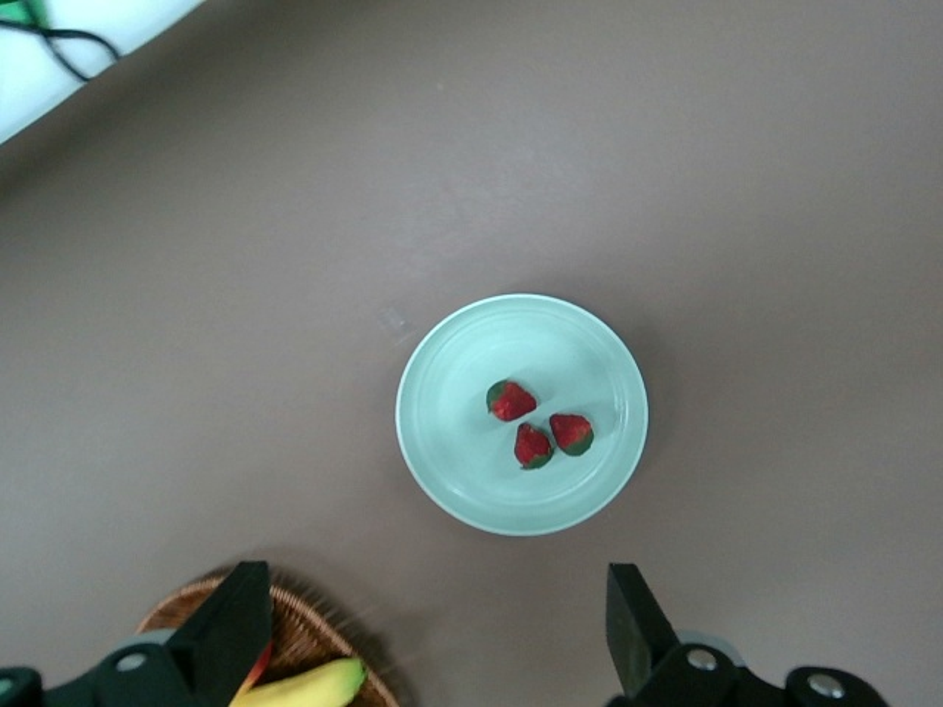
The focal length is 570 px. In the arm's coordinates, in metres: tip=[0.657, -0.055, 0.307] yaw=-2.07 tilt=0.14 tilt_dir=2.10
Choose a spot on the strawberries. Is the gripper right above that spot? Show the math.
Strawberries: pixel (534, 445)
Spot straight below the gripper: (489, 359)
Gap right in the image ≈ 0.035 m
Gap up in the image ≈ -0.062 m
Image right, in the arm's axes = (cos(yaw), sin(yaw)) = (cos(-2.07), sin(-2.07)) = (-0.479, -0.878)
Image up, in the arm's axes = (-sin(yaw), cos(yaw)) = (0.878, -0.479)
Move = gap right × image right + gap up × image up = 0.035 × (-0.479, -0.878) + (-0.062) × (0.878, -0.479) = (-0.071, -0.001) m
Goal = tip + move = (0.657, -0.055) + (-0.071, -0.001) = (0.586, -0.056) m
Distance to move = √((-0.071)² + (-0.001)²) = 0.071 m
Lined up (within 0.02 m)? 0.071 ≥ 0.02, so no
